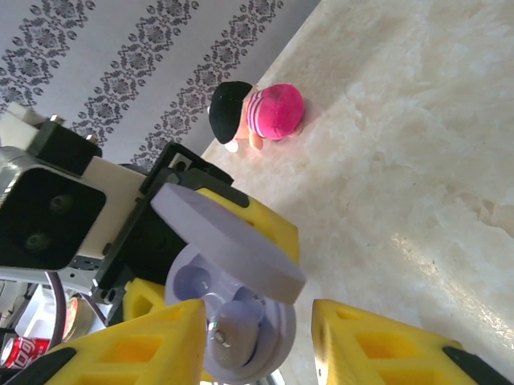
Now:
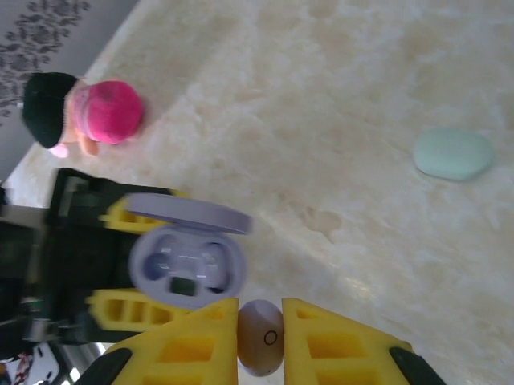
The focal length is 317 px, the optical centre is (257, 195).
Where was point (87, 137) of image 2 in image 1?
[255, 133]
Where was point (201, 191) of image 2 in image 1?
[357, 182]
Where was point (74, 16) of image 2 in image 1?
[252, 38]
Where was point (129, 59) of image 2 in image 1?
[294, 68]
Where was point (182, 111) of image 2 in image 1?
[342, 109]
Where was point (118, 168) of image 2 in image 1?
[278, 162]
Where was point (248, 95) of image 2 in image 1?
[414, 89]
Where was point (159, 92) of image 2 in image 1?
[320, 94]
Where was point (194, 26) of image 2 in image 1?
[359, 31]
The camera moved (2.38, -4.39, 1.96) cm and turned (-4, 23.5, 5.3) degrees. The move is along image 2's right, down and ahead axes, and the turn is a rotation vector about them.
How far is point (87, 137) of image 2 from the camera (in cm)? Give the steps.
In image 1: (255, 133)
Lens distortion: small
Without the rotation = (255, 133) rotated by (4, -23.5, -5.3) degrees = (108, 109)
Disparity in y = 109 - 137 = -28 px
Pixels from centre = 109 - 195 = -86 px
Depth = (focal length * move down - pixels from centre * move ahead) / disparity = (317 * (-4.39) - (-86) * 1.96) / (-28) = (-1391.63 - (-168.56)) / (-28) = -1223.07 / (-28) = 43.7 cm
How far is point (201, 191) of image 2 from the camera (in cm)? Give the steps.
In image 1: (357, 182)
Lens distortion: small
Without the rotation = (357, 182) rotated by (4, -23.5, -5.3) degrees = (221, 157)
Disparity in y = 157 - 191 = -34 px
Pixels from centre = 157 - 195 = -38 px
Depth = (focal length * move down - pixels from centre * move ahead) / disparity = (317 * (-4.39) - (-38) * 1.96) / (-34) = (-1391.63 - (-74.48)) / (-34) = -1317.15 / (-34) = 38.7 cm
